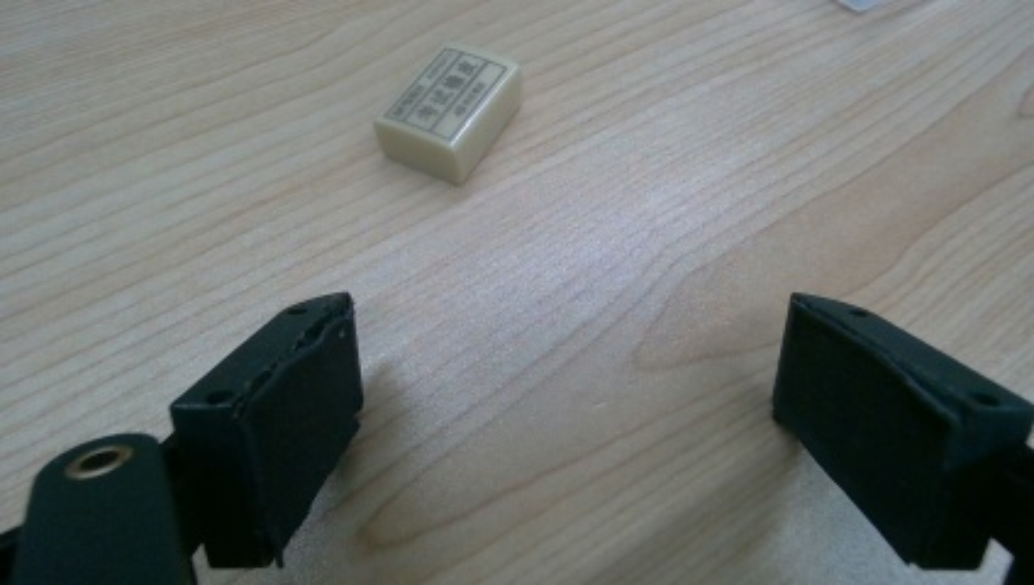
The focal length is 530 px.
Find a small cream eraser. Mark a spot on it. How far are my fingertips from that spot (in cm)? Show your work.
Where the fingertips would meet: pixel (562, 327), depth ≈ 11.4 cm
Small cream eraser: pixel (440, 127), depth ≈ 11.8 cm
Ahead = object depth − fingertip depth = 11.8 − 11.4 = 0.4 cm
Right of the fingertips ≈ -2.7 cm
Down from the fingertips ≈ -4.4 cm
Total distance = √(ahead² + right² + down²) = √(0.4² + (-2.7)² + (-4.4)²) = 5.2 cm
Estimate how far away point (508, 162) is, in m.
0.131
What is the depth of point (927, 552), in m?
0.063
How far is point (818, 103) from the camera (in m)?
0.141
